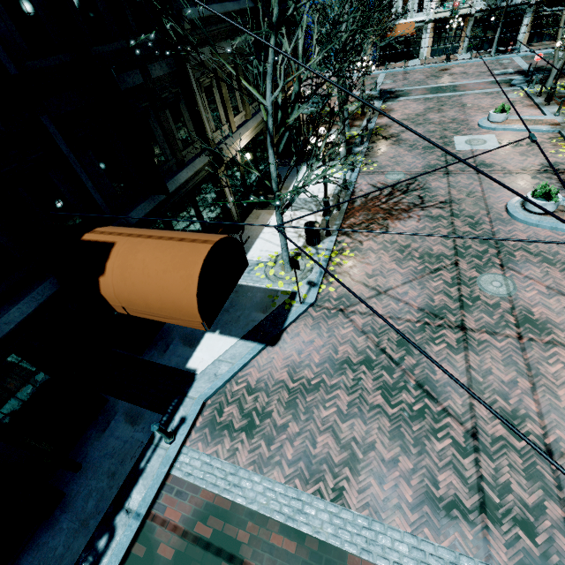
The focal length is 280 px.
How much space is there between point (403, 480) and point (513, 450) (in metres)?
2.36

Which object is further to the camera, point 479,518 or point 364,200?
point 364,200

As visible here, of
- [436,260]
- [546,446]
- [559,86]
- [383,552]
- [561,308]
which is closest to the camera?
[383,552]

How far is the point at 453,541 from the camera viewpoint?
5047 millimetres

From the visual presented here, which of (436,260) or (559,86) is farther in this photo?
(559,86)

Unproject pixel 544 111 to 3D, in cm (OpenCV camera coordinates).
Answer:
(1590, -1037, 1716)

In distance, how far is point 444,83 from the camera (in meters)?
25.3

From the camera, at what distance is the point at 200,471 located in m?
6.47

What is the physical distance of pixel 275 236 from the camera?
12398mm

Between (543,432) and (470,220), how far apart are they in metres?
7.99

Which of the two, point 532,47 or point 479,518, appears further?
point 532,47

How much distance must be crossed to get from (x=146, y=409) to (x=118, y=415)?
0.76 metres

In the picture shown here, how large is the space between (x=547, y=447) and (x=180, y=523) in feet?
25.3

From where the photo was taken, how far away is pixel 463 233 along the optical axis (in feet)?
35.4

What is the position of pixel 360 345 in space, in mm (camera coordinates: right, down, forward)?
(2241, 1810, 8102)

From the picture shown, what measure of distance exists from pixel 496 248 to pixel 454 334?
170 inches

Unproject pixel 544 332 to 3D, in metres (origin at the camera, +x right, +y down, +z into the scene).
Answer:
(6.96, 1.33, 7.51)

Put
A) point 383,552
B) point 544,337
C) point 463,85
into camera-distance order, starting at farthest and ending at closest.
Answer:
point 463,85, point 544,337, point 383,552

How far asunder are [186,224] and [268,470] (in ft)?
26.8

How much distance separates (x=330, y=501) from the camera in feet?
18.8

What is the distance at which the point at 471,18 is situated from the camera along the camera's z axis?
1180 inches

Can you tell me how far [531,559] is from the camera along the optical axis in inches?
187

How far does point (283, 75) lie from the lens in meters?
6.06
